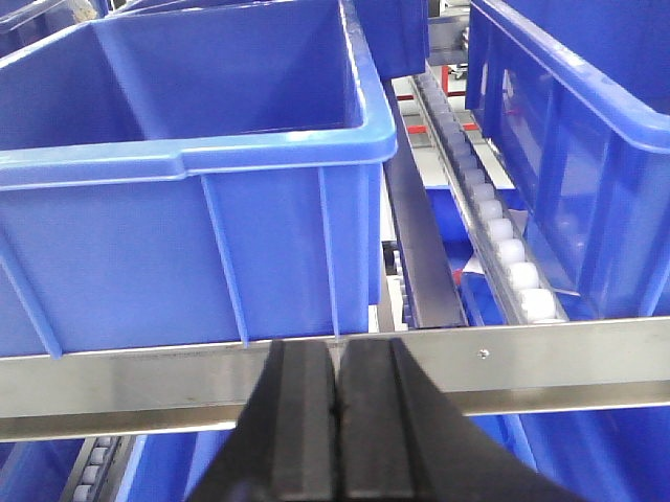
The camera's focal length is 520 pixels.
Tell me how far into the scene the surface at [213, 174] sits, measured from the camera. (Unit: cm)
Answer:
around 28.9 centimeters
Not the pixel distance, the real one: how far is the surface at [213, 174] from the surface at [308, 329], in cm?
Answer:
around 14.0 centimeters
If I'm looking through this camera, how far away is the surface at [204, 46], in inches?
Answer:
around 26.8 inches
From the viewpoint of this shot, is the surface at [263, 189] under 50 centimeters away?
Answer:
yes
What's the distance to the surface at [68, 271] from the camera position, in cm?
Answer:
around 33.4 centimeters
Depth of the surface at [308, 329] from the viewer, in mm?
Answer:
around 372 millimeters
